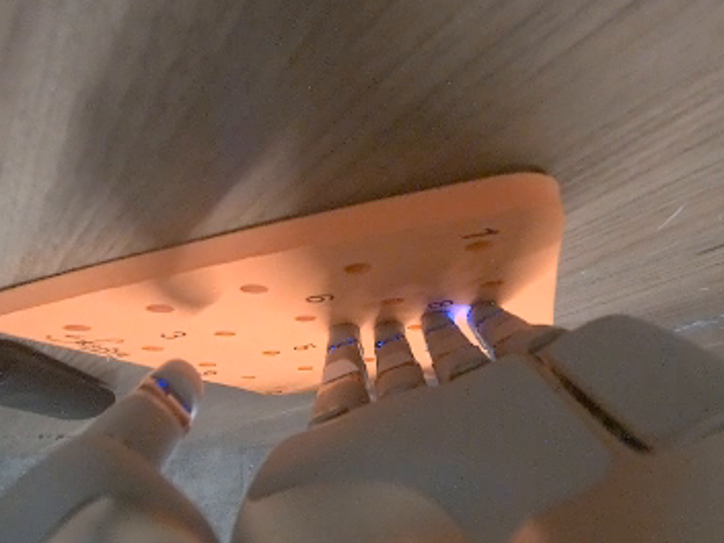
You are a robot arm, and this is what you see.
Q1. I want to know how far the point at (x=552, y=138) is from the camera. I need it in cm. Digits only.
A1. 8.3

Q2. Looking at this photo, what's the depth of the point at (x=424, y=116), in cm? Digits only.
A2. 7.7

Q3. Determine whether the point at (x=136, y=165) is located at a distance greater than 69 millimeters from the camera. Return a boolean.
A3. true

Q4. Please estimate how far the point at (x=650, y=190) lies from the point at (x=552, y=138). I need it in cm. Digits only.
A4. 3.4

